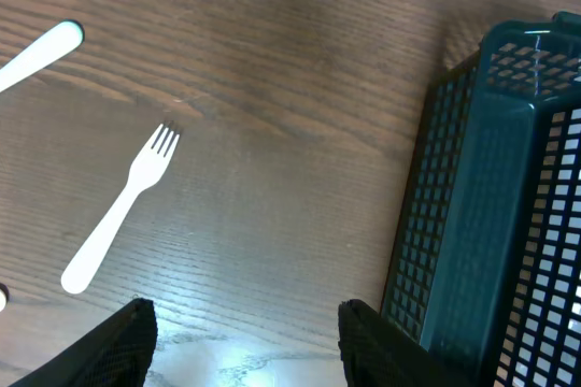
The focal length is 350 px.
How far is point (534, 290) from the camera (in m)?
0.284
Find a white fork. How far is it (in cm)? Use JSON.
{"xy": [150, 165], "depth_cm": 29.4}
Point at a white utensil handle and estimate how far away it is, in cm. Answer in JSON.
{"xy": [83, 267], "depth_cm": 29.5}
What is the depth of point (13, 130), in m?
0.290
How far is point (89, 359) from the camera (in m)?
0.062
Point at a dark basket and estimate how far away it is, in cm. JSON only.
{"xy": [484, 296], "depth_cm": 31.0}
